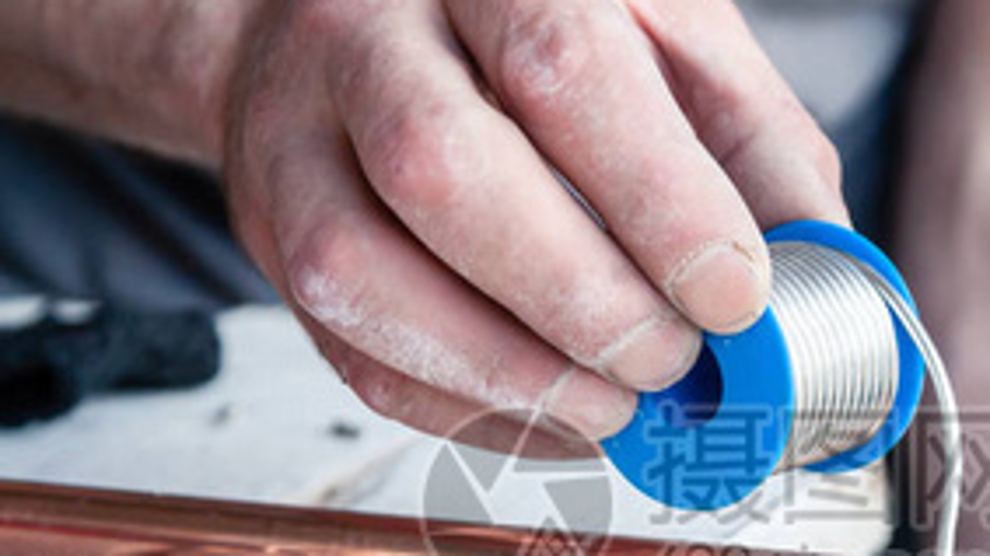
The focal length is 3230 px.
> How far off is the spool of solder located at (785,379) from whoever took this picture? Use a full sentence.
The depth of the spool of solder located at (785,379) is 58.3 cm.
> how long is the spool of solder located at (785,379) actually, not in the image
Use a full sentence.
The overall length of the spool of solder located at (785,379) works out to 6.2 cm.
